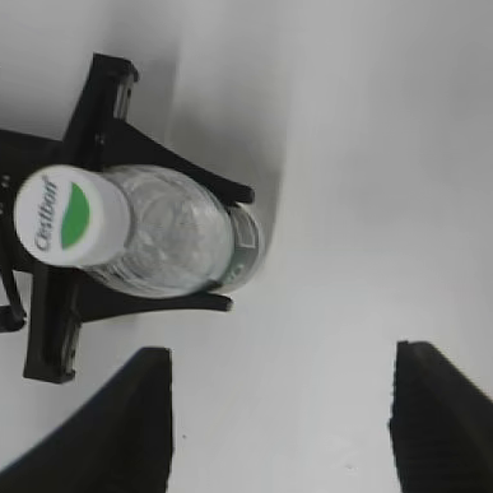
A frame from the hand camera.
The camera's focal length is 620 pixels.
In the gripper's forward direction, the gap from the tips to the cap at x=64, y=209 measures 8.4 centimetres.
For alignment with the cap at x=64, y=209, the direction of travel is left.
